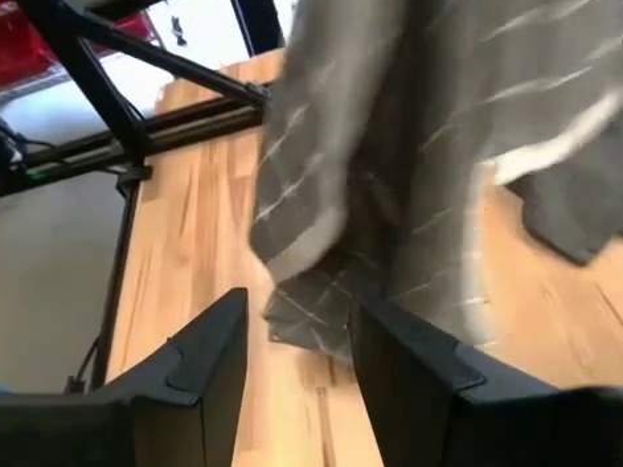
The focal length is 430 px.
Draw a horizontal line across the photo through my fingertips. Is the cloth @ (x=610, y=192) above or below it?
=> above
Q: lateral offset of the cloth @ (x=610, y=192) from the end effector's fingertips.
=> 32.0cm right
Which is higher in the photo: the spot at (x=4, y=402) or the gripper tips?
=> the gripper tips
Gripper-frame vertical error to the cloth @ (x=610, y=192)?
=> 5.0cm down
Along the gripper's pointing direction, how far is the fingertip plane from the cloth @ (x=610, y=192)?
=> ~29.6cm
